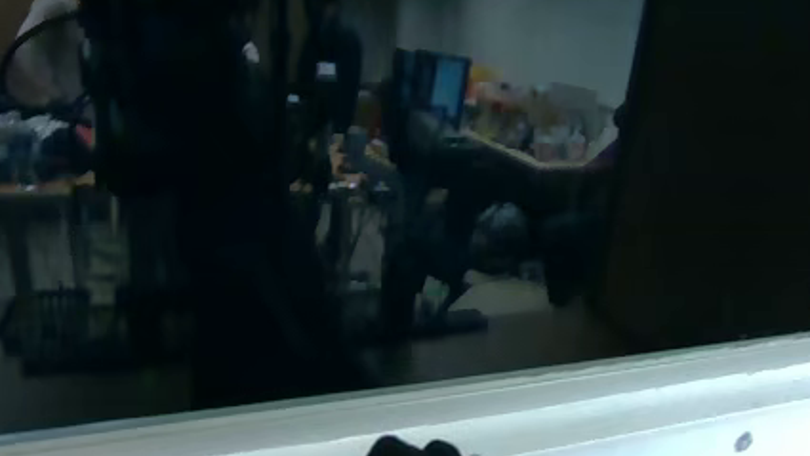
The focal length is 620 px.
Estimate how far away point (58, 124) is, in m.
0.30
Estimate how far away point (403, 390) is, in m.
0.41
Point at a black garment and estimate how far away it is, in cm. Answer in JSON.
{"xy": [334, 42], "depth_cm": 33.3}
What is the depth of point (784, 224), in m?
0.49
